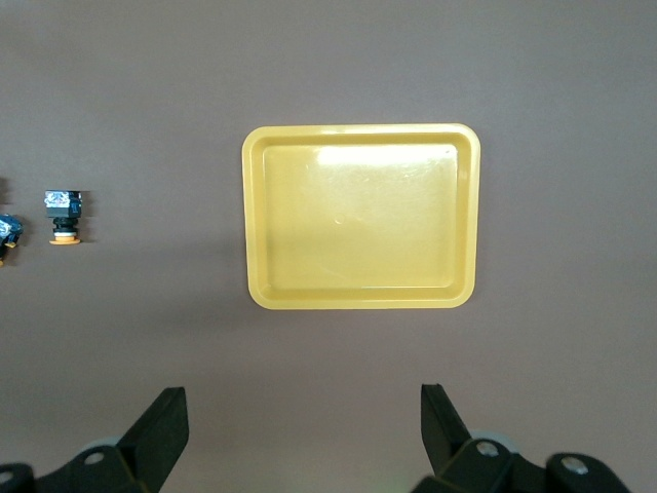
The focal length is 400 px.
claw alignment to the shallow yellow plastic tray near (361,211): right 0.06m / up 0.06m
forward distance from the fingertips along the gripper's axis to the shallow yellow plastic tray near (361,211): 0.44m
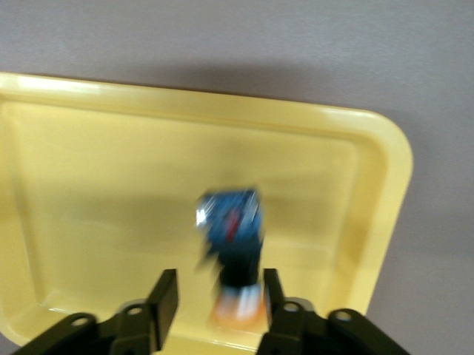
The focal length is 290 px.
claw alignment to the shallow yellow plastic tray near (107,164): left 0.10m / up 0.06m
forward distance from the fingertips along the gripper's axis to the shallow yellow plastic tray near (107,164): 0.08m
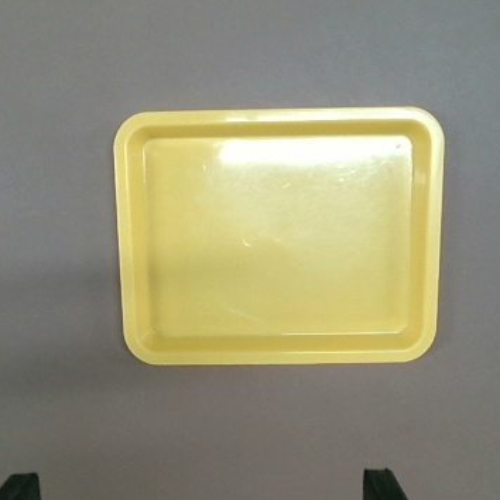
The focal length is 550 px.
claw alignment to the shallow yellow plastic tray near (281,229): right 0.06m / up 0.07m
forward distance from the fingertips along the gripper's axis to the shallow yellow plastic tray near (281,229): 0.44m
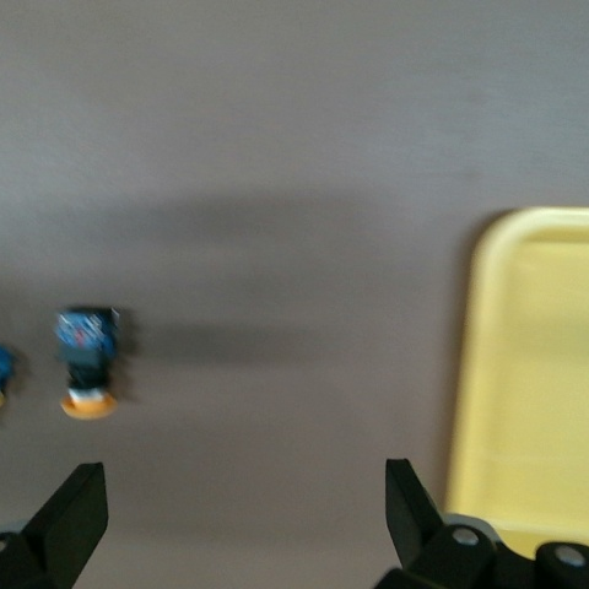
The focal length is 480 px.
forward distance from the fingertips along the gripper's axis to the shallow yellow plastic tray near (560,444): 0.16m
